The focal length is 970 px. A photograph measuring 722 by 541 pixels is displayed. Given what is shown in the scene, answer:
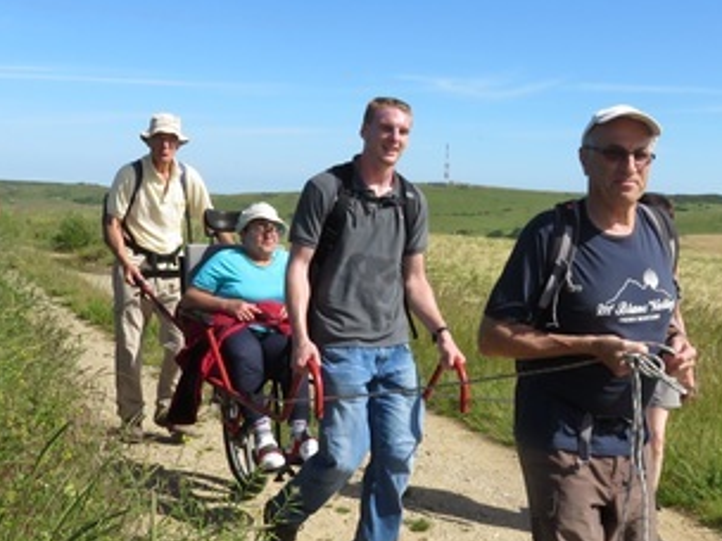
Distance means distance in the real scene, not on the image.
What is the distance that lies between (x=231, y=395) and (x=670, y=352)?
316 cm

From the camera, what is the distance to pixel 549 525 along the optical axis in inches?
130

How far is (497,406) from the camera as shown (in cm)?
849

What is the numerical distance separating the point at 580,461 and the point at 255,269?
3489 millimetres

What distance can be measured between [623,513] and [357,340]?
1613 millimetres

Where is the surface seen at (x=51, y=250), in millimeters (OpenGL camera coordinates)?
(-8097, 556, -25895)

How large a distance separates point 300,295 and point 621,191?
174cm

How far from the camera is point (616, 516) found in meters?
3.39

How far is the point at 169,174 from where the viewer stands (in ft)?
23.6

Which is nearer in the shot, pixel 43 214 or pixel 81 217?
pixel 81 217

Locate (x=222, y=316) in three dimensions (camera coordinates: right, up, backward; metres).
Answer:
(-0.87, -0.29, -6.20)

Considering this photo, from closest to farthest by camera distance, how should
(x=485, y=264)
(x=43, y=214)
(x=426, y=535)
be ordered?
(x=426, y=535), (x=485, y=264), (x=43, y=214)

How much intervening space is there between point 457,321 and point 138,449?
555 cm

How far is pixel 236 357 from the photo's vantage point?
6077mm

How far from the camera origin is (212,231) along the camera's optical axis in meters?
6.93

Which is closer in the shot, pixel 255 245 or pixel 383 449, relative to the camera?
pixel 383 449

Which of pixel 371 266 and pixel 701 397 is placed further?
pixel 701 397

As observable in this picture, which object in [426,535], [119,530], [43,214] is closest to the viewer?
[119,530]

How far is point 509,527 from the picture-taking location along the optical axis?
234 inches

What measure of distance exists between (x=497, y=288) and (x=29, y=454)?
6.96ft

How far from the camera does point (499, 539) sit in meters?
5.73

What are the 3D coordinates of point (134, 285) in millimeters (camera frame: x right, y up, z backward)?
(-1603, -103, -6993)

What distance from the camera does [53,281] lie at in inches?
625
